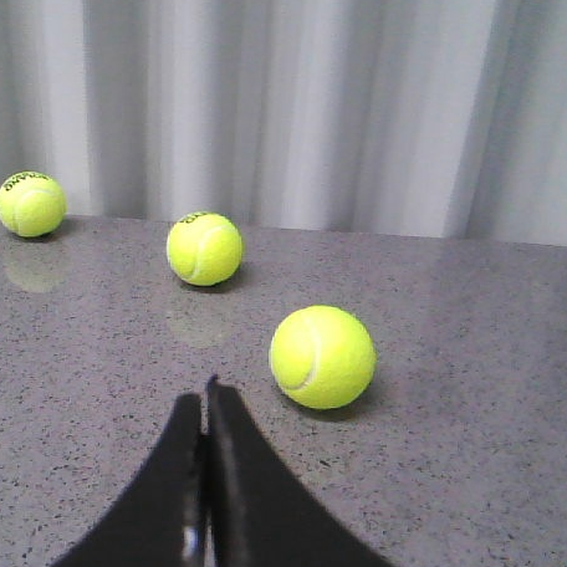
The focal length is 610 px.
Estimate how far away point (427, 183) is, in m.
0.670
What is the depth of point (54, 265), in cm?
58.8
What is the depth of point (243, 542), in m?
0.068
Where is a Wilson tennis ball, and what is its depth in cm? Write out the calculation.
Location: (29, 202)
Edges: (30, 172), (30, 236)
Size in pixels = 236 - 172 = 64 px
Actual size ≈ 6.6 cm
Depth = focal length · actual size / size in pixels = 610 · 6.6 / 64 = 62.9 cm
